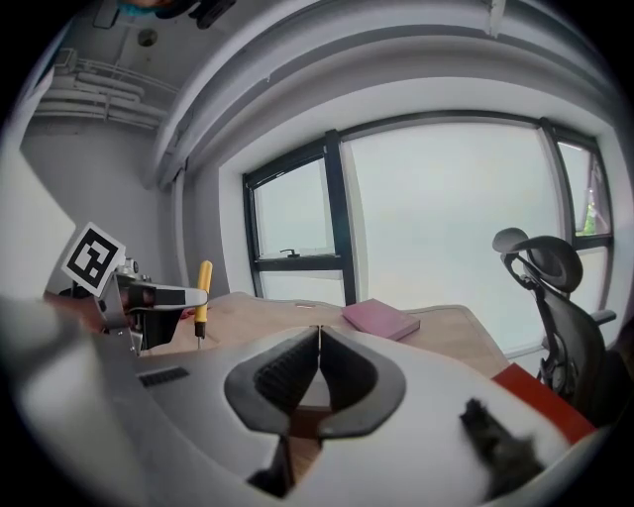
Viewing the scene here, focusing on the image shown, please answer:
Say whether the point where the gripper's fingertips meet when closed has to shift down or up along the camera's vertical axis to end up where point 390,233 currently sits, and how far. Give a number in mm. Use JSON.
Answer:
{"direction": "up", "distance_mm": 176}

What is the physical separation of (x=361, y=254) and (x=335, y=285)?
0.287m

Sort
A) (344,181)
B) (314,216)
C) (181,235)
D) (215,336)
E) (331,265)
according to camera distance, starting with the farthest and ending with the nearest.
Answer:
(181,235) → (314,216) → (331,265) → (344,181) → (215,336)

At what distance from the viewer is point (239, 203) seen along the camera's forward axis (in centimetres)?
125.0

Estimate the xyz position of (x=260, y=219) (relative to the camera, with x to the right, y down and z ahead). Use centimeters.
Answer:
(-56.3, -31.9, 133.7)

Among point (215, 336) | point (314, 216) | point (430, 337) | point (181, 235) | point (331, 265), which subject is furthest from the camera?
point (181, 235)

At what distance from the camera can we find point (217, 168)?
1067 millimetres

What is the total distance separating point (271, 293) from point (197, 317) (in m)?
1.255

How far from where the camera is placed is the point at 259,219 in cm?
133.9

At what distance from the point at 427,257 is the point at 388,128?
2.856ft

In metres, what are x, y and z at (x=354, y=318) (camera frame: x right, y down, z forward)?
(0.114, 0.218, 0.468)

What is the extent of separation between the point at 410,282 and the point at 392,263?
0.166m

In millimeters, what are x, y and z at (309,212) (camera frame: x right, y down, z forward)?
(-77, -307, 1104)

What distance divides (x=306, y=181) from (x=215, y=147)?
96.1 cm

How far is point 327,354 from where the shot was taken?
0.089m

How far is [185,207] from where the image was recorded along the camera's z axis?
130.8cm

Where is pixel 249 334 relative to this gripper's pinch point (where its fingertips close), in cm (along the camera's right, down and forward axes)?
(-25.0, 24.2, 36.9)

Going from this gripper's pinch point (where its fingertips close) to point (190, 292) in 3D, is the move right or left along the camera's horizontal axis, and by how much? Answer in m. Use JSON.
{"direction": "left", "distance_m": 0.165}

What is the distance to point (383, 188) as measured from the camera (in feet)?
2.811

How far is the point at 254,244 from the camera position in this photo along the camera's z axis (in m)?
1.325

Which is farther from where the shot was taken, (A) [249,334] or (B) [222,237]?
(B) [222,237]

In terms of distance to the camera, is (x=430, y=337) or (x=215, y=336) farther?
(x=215, y=336)

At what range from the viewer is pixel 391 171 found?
82.0cm

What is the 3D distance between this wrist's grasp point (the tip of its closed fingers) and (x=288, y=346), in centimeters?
3.3

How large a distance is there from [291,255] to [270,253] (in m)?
0.254

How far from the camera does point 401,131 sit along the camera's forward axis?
2.437 ft

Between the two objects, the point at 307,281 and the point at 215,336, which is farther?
the point at 307,281
